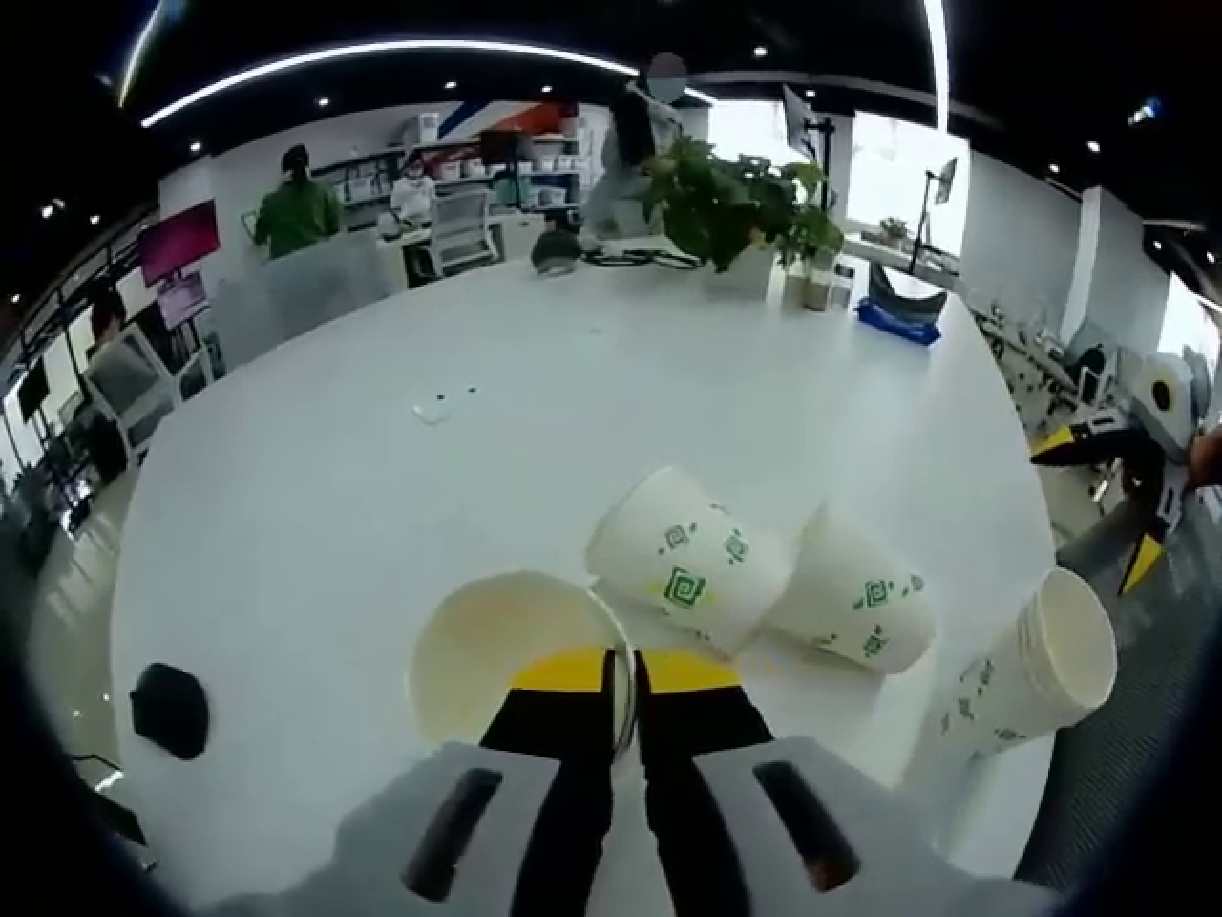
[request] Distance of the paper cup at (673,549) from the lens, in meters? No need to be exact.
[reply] Around 0.17 meters.
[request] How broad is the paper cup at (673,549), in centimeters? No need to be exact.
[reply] Around 6 centimeters.
